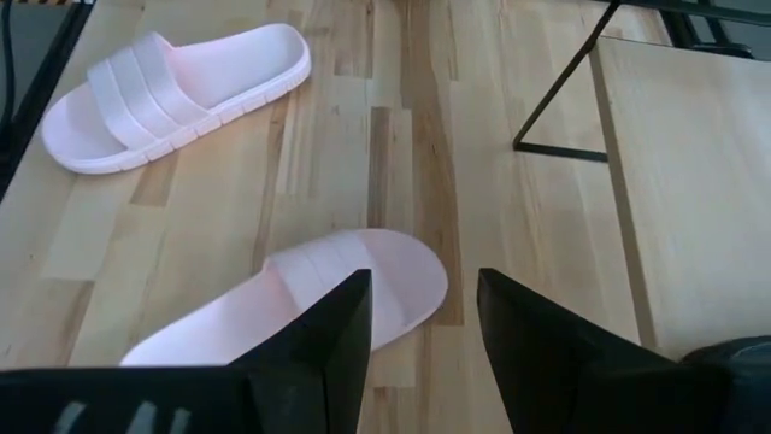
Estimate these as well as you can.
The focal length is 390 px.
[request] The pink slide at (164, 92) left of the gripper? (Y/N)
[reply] Y
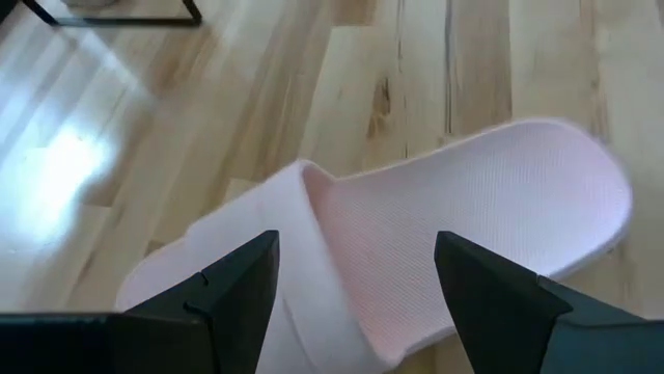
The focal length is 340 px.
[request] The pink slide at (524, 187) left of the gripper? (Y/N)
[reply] N
